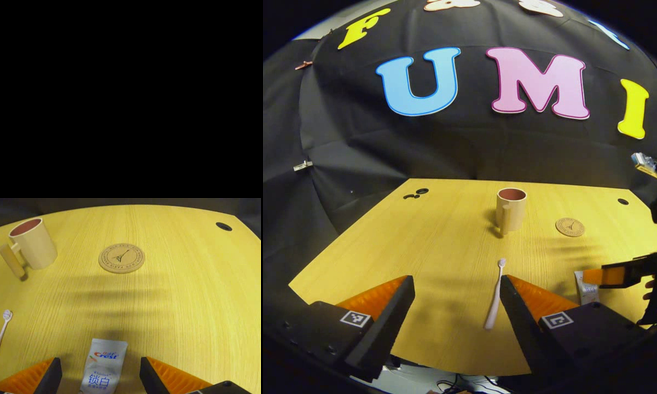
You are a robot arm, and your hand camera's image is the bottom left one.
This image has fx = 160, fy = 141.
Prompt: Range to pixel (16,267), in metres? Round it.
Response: About 0.24m.

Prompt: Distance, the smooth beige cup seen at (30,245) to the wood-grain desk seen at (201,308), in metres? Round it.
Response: That's roughly 0.33m.

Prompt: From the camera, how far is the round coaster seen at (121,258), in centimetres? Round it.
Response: I'd say 30cm.

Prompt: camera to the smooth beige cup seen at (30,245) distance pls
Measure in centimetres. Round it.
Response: It's 24cm away.

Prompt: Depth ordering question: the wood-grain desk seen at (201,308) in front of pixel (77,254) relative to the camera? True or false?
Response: true

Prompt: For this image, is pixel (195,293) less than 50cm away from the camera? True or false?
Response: true

